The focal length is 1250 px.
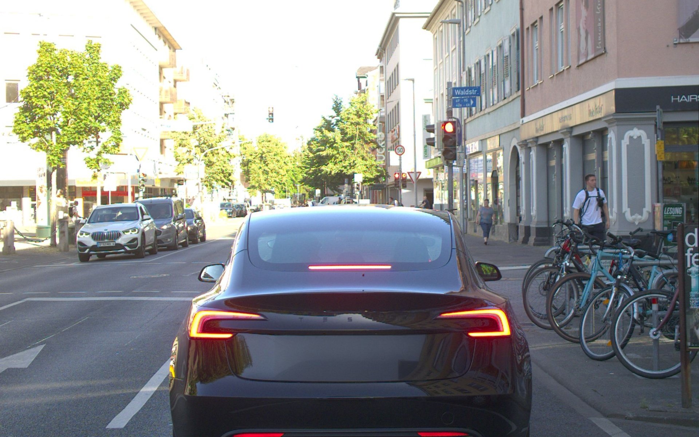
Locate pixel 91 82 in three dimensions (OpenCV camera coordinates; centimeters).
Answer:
(-908, -465, 4437)

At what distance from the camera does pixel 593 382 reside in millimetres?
10074

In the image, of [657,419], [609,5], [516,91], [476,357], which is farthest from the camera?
[516,91]

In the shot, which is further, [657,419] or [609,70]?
[609,70]

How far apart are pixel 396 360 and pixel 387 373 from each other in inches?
4.0

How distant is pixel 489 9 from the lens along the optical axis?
5095 cm

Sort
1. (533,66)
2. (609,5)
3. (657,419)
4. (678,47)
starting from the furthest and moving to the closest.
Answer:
1. (533,66)
2. (609,5)
3. (678,47)
4. (657,419)

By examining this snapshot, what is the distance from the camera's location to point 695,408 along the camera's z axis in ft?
28.0

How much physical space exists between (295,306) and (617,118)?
907 inches

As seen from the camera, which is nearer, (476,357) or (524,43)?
(476,357)

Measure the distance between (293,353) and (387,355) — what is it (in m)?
0.43

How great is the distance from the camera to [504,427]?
5.64m

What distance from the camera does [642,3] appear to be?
1068 inches

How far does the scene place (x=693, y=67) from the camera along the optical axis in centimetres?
2680

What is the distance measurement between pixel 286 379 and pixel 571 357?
634 cm

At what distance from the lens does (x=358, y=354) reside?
18.9 feet

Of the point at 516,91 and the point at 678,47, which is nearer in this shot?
the point at 678,47

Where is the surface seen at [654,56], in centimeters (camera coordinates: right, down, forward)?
(666, -339, 2706)

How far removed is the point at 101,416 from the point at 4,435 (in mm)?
845

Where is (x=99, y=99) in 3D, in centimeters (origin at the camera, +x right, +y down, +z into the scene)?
(-881, -407, 4442)

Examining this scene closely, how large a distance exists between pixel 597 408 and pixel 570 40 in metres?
26.2

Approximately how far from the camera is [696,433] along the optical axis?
8111mm

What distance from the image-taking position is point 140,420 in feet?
28.3
